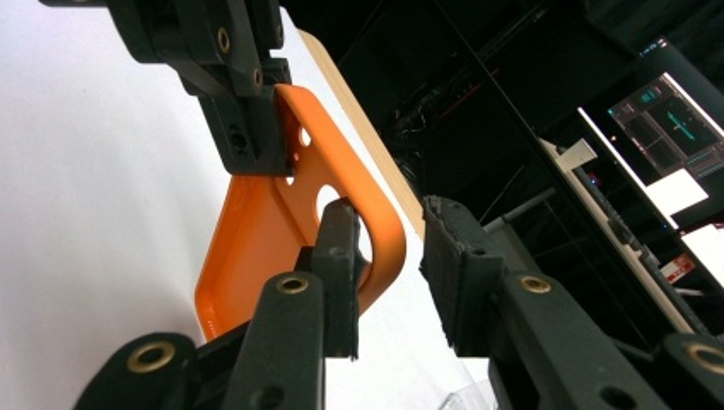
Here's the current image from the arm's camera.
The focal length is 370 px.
Q: In terms of distance to the camera, which is greater: the point at (458, 127) or the point at (610, 120)?
A: point at (458, 127)
Q: Let me know the depth of the point at (180, 291). Use m. Leave out the unit.
A: 0.22
Q: From where this photo was taken, how far away is the point at (642, 58)? Use m. Leave out the unit.
A: 1.34
Q: Estimate how far from the lens the point at (484, 48) is. Use m. Leave out the unit.
A: 1.94
Q: Tell me the distance from the viewpoint to the point at (537, 322). Use m. Leave out the unit.
A: 0.06
Q: So how far is the point at (537, 322) from the point at (180, 291)? Use m. Leave out the unit.
A: 0.22
Q: What distance separates the point at (197, 325) from the camera? Use m. Leave out the unit.
A: 0.22
